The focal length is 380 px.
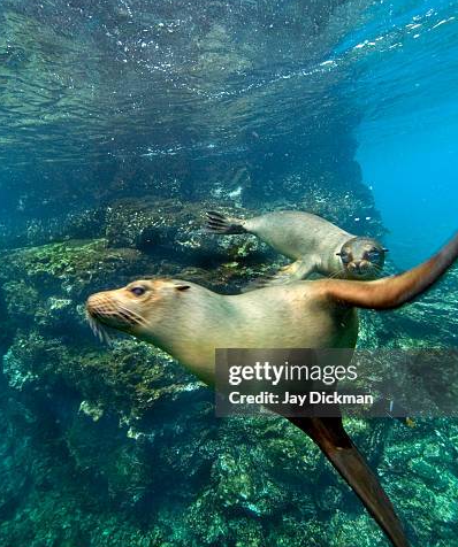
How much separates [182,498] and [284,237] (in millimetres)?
3805

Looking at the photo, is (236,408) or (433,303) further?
(433,303)

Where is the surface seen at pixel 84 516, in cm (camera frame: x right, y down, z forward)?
(-219, 367, 565)

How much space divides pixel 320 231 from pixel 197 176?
35.3 feet

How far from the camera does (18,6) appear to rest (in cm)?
687

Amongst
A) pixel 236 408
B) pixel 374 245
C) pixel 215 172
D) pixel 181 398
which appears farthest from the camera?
pixel 215 172

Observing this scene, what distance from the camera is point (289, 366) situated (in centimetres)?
222

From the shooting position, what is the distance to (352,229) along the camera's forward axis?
40.0ft

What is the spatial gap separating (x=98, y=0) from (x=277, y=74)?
21.1 ft

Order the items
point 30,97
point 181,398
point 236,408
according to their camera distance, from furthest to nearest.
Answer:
point 30,97 → point 181,398 → point 236,408

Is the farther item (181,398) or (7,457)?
(7,457)

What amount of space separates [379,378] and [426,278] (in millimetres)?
3884

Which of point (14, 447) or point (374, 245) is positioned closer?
point (374, 245)

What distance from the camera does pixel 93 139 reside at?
1358 centimetres

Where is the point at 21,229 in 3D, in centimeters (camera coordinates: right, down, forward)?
(-747, -160, 1310)

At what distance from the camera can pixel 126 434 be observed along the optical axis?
564cm

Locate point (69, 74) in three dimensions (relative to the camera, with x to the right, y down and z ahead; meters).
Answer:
(-4.09, -5.12, 9.32)

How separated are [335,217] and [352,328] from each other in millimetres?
9273

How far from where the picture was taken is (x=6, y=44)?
784 centimetres

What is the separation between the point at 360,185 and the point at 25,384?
46.1 ft

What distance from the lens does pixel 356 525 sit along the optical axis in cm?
445

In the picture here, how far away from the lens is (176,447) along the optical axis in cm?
507

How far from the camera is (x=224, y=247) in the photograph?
17.7ft
